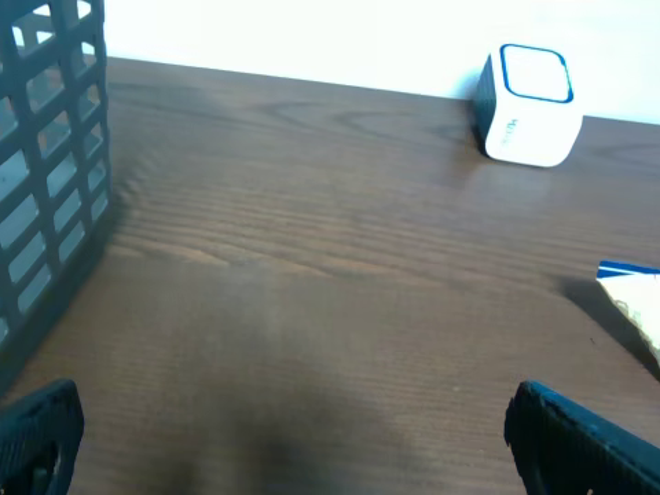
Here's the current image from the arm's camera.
For the surface at (652, 304) and the surface at (608, 66), which is farther from the camera?
=> The surface at (608, 66) is the more distant one.
Depth order question: does the surface at (140, 217) come after the surface at (433, 109) going away from the camera? (yes/no)
=> no
Need depth of the surface at (172, 442) from the camera. No need to be exact.
=> About 215 mm.
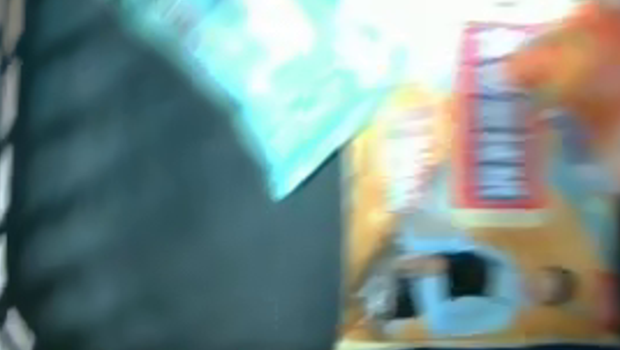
Need depth of the surface at (56, 337) from the camera. No need to be exact.
=> About 324 mm.
